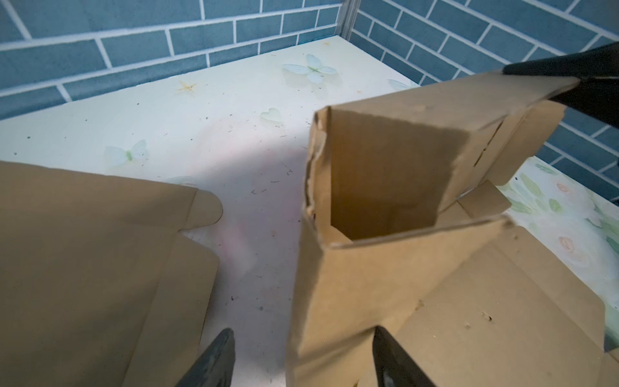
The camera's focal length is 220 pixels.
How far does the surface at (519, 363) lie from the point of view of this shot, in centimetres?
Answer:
About 21.3 centimetres.
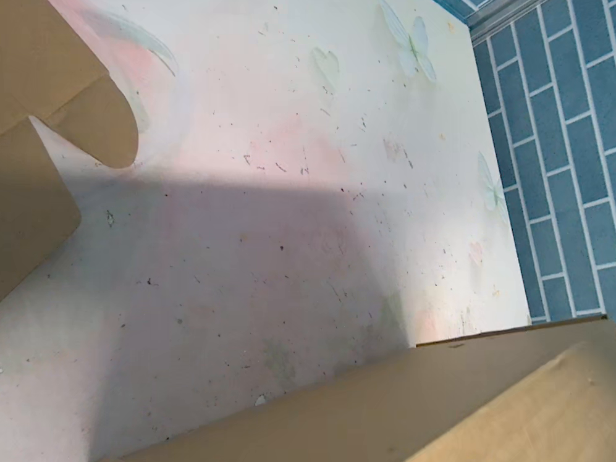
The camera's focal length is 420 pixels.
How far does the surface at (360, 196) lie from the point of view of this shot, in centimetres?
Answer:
About 39.5 centimetres.
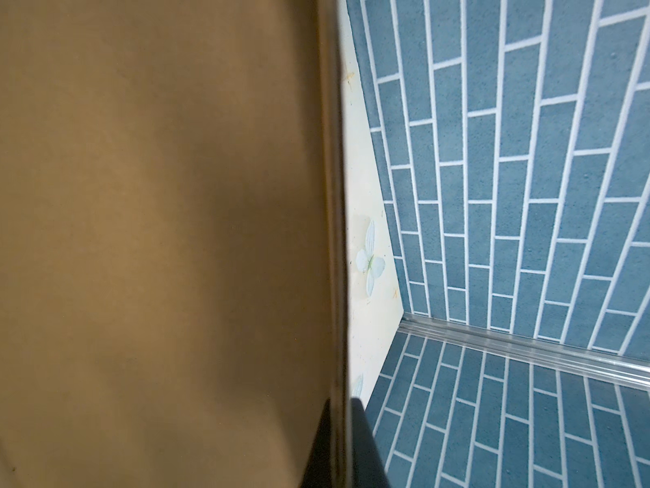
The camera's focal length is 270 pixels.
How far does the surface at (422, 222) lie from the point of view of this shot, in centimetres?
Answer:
About 50.8 centimetres.
